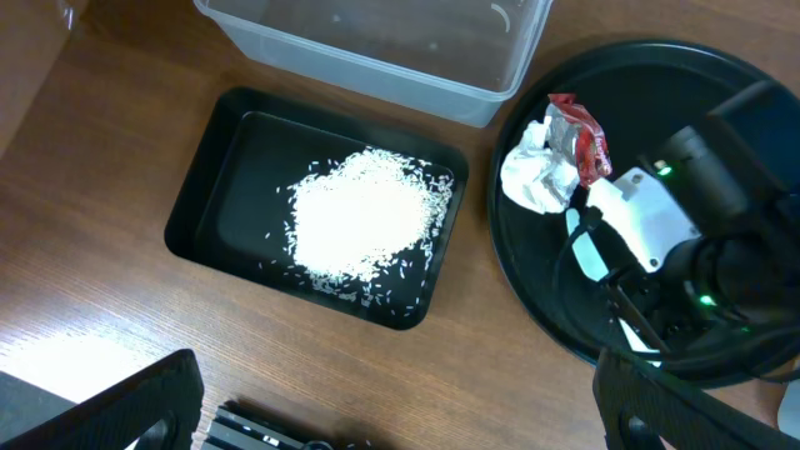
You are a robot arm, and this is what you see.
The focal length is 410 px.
Where would you grab the red wrapper, its right or left side, to pull it in toward the middle of the image? Format: JSON
=> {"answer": "left"}
If the round black tray at [648, 85] were slid straight up to the top edge of the photo, would it still be in the left half? Format: JSON
=> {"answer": "no"}
